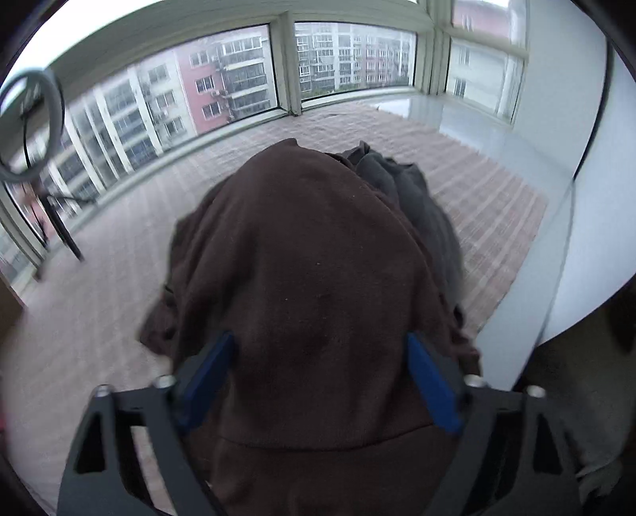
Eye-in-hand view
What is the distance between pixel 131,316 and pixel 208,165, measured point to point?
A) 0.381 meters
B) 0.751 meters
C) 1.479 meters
A
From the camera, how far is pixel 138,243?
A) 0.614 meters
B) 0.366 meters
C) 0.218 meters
B
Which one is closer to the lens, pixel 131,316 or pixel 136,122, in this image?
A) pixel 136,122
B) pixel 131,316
B
